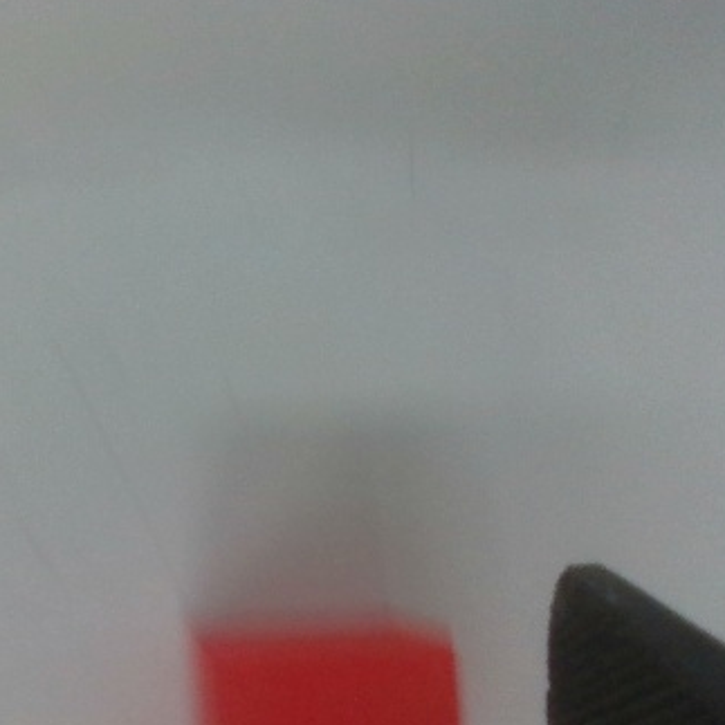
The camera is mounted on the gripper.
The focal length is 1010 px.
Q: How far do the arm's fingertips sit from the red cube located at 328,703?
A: 0.095 m.
